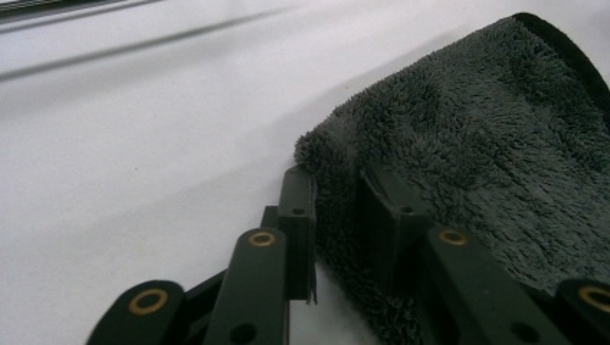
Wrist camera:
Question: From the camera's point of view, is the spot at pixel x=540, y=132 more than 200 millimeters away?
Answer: no

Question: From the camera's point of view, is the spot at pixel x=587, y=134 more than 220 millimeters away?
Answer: no

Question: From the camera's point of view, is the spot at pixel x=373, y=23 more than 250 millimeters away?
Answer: no

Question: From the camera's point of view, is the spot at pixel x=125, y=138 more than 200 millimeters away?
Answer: no

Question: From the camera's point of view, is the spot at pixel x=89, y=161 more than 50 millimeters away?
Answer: yes

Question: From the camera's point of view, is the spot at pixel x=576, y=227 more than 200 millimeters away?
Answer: no

